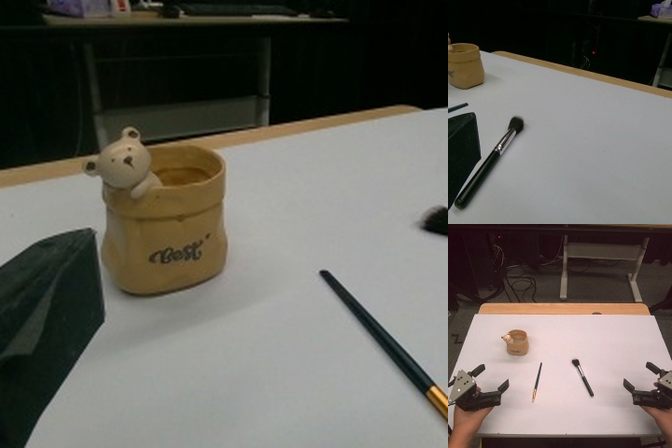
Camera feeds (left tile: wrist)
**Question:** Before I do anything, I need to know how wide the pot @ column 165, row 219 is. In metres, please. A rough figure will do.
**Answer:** 0.07 metres

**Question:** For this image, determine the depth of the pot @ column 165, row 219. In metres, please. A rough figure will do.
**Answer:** 0.24 metres

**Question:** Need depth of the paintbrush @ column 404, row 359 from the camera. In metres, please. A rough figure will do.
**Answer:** 0.22 metres

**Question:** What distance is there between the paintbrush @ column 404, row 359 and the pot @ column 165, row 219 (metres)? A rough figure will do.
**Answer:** 0.16 metres

